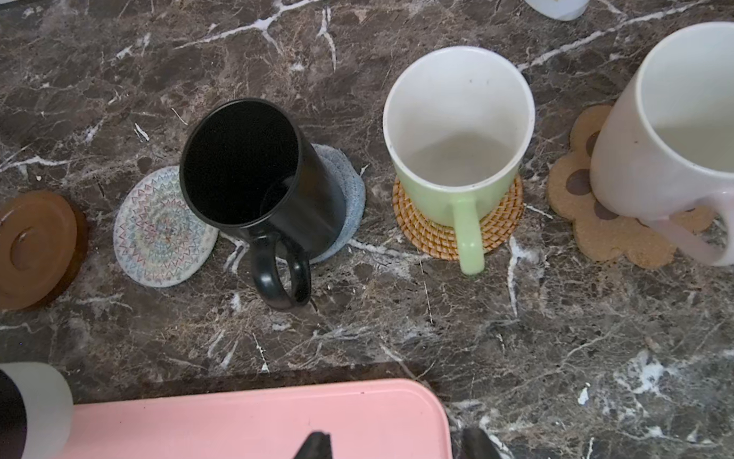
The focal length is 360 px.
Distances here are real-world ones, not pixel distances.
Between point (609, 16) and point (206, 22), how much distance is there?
0.40 meters

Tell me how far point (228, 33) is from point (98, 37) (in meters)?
0.16

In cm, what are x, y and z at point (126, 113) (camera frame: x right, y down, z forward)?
(-24.8, -11.1, 39.9)

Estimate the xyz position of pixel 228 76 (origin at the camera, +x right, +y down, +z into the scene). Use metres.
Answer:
(-0.139, -0.143, 0.383)

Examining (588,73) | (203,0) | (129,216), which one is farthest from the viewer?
(203,0)

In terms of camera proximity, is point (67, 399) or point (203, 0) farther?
point (203, 0)

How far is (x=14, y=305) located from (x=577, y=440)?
49.0 cm

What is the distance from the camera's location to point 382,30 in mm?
358

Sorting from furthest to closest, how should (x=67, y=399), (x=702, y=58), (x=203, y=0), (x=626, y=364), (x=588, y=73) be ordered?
(x=203, y=0), (x=588, y=73), (x=67, y=399), (x=626, y=364), (x=702, y=58)

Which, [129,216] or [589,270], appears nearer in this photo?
[589,270]

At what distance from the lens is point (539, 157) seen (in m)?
0.29

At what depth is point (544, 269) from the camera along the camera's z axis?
0.27 meters

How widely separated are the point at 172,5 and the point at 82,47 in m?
0.11

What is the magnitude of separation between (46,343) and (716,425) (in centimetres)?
54.2

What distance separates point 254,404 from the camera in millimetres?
287

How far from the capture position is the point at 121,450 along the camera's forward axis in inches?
11.93

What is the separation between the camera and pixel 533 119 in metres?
0.18

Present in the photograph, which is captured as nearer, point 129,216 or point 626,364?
point 626,364

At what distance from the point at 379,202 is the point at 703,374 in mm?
264

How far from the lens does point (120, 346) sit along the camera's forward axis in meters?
0.33

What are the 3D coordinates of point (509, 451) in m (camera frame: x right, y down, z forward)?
(0.102, 0.148, 0.241)

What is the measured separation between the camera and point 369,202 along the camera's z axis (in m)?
0.32

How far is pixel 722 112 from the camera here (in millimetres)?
201
